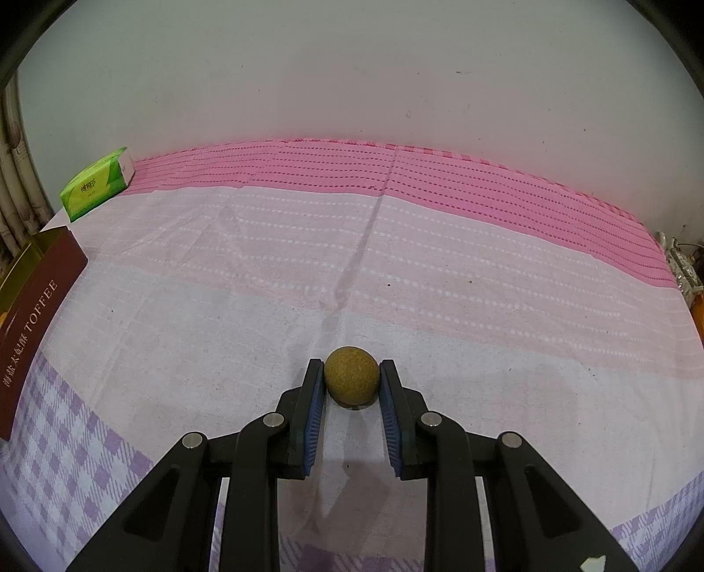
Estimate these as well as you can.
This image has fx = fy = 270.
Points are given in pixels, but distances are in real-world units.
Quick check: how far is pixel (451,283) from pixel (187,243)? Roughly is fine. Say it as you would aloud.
twenty-one centimetres

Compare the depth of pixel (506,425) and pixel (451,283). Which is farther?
pixel (451,283)

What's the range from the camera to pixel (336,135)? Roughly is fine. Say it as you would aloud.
thirty-three centimetres

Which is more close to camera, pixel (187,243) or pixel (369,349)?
pixel (369,349)

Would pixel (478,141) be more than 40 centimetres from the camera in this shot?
no

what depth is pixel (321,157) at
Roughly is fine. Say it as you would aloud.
twenty-nine centimetres

